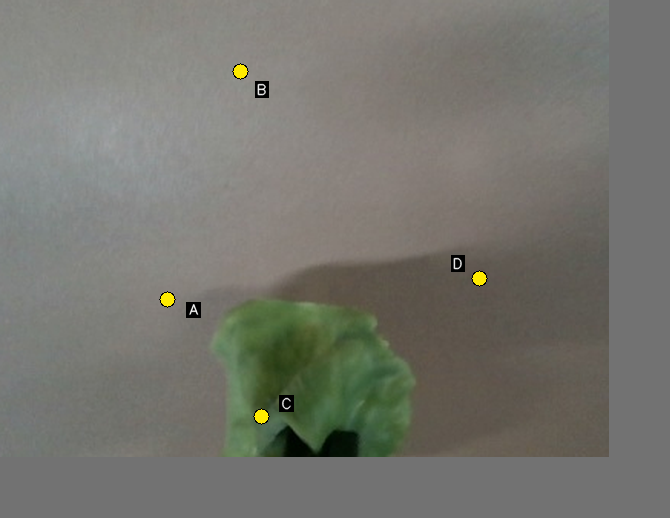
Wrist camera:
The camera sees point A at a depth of 24.0 cm.
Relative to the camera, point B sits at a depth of 22.0 cm.
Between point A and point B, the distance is 9.3 cm.
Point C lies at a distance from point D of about 11.0 cm.
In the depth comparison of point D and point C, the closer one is point C.
